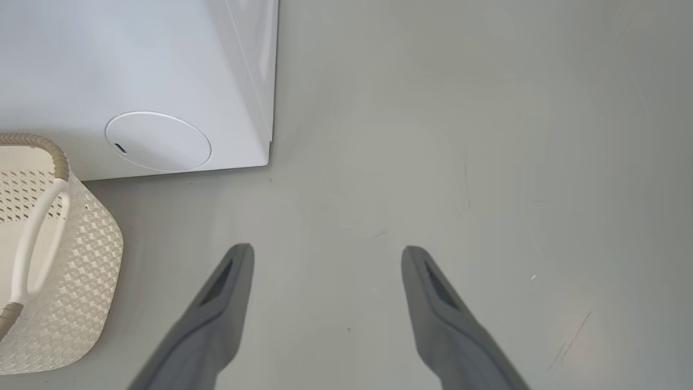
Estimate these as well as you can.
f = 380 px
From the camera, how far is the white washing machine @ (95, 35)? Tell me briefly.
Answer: It's about 0.256 m away.
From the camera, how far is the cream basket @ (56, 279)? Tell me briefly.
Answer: It's about 0.284 m away.
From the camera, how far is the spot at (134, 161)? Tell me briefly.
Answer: It's about 0.394 m away.
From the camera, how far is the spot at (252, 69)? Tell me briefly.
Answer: It's about 0.369 m away.
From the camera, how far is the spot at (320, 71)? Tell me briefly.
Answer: It's about 0.513 m away.
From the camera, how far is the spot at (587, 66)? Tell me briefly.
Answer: It's about 0.485 m away.
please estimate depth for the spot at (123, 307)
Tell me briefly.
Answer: Close to 0.371 m.
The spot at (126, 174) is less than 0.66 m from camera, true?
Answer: Yes.
